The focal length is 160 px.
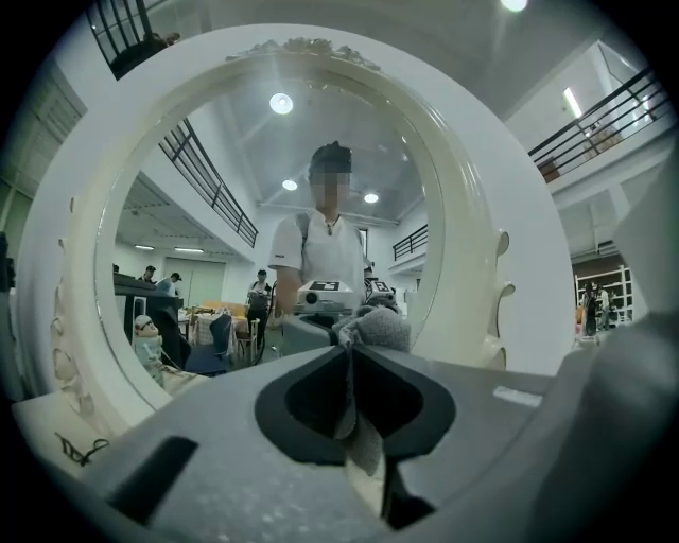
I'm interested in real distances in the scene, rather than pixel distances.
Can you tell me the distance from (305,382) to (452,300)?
0.423ft

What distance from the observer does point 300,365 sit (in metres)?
0.078

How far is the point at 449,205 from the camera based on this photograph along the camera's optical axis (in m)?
0.152

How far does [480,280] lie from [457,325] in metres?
0.045

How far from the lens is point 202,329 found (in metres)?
1.927

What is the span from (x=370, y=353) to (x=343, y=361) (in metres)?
0.019

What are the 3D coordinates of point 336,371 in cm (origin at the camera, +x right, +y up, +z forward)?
(-0.4, -6.3, 8.9)

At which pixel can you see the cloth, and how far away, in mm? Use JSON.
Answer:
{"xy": [377, 325], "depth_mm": 114}

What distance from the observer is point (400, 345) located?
10.9 cm

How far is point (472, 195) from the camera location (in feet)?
0.448

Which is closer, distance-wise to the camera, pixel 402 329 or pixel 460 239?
pixel 402 329

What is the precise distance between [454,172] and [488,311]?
15.6 centimetres

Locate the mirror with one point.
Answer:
[265,211]

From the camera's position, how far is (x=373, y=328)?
0.374ft

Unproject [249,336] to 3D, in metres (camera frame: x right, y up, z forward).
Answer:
(-1.661, -1.218, 2.500)

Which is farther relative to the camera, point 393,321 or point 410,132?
point 410,132

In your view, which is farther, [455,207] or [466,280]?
[455,207]

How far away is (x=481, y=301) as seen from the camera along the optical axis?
0.112m

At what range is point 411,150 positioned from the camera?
20.3 centimetres
